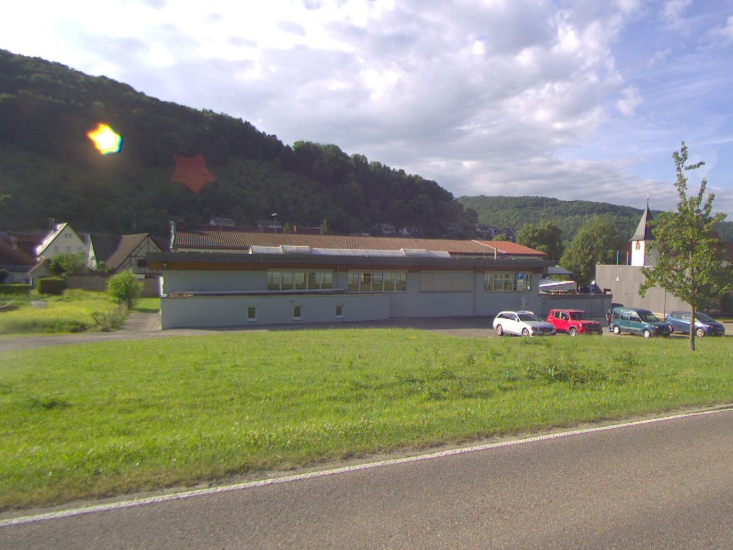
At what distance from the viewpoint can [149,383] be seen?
1119cm

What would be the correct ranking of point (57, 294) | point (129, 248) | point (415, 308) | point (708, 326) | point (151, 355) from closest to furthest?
point (151, 355) → point (708, 326) → point (415, 308) → point (57, 294) → point (129, 248)

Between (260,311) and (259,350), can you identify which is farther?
(260,311)

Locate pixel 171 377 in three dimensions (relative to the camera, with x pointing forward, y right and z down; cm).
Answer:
(1198, -409, 210)

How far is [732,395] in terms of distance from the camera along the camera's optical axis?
7.45m

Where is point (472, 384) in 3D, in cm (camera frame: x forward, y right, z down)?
(1005, 201, 200)

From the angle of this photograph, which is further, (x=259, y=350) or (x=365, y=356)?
(x=259, y=350)

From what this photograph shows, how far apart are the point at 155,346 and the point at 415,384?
13.3 meters

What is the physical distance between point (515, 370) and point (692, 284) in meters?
11.5

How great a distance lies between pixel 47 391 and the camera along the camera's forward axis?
31.7 ft

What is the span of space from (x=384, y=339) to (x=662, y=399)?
1619 cm

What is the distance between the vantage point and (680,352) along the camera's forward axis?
1530 cm

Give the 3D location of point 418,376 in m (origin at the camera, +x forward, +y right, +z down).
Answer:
(11.09, 1.07, 2.02)

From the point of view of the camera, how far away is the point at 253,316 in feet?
125

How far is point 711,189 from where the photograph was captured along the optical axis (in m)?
18.4

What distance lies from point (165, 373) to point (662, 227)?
53.5 feet

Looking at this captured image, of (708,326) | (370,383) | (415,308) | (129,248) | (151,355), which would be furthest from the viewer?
(129,248)

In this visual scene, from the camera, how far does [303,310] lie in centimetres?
3938

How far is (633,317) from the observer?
33225 millimetres

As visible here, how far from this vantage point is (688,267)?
726 inches

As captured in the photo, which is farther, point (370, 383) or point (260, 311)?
point (260, 311)

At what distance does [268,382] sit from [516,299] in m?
38.9

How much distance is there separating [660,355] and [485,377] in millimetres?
6694
